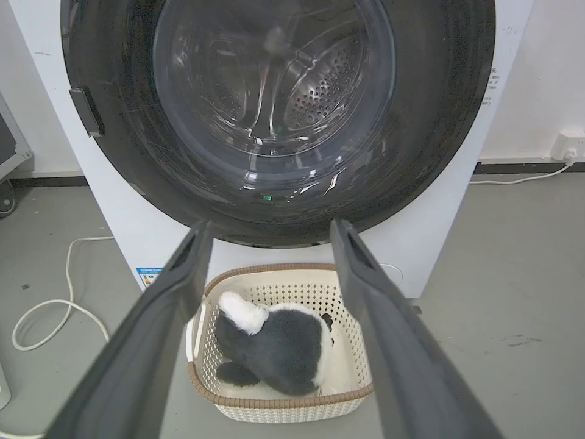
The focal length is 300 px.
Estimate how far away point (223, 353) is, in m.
0.541
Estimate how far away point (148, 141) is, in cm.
40.8
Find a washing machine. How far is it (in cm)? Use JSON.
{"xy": [267, 116], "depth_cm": 44.2}
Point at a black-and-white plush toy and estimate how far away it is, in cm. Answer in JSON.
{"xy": [275, 342], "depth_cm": 48.3}
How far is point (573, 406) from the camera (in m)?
0.480
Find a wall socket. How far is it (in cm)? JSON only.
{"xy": [573, 139], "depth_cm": 92.2}
